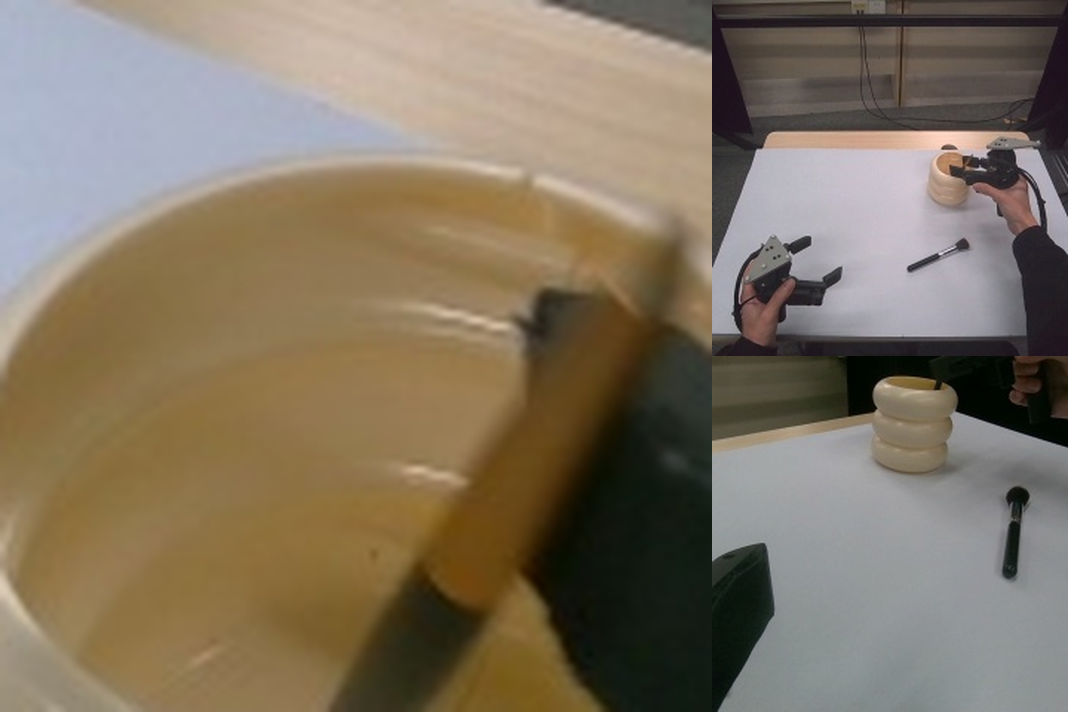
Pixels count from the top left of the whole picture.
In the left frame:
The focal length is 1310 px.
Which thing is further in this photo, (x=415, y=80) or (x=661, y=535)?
(x=415, y=80)

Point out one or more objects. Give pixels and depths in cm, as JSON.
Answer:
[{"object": "thin brush", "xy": [499, 517], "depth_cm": 9.3}, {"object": "pot", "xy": [278, 583], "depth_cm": 19.5}]

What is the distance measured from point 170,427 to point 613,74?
248 mm

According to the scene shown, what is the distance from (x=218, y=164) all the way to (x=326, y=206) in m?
0.167

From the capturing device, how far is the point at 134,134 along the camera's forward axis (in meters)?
0.329

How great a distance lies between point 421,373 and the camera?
18.0 centimetres

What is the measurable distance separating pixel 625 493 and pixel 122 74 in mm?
287

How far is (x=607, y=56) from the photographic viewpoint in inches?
15.33

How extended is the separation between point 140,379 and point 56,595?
0.030 m

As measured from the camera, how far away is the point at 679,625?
81 millimetres

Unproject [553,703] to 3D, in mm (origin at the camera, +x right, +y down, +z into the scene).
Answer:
(28, 50, 199)

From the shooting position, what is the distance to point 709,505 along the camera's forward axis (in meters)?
0.078

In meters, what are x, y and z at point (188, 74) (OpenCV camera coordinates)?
(-0.046, -0.076, 0.348)

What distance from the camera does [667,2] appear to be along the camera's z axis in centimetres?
159.5

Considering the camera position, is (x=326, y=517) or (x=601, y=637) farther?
(x=326, y=517)

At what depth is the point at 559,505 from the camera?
9.4 centimetres

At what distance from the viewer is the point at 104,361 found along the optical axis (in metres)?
0.154

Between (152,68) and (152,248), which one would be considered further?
(152,68)
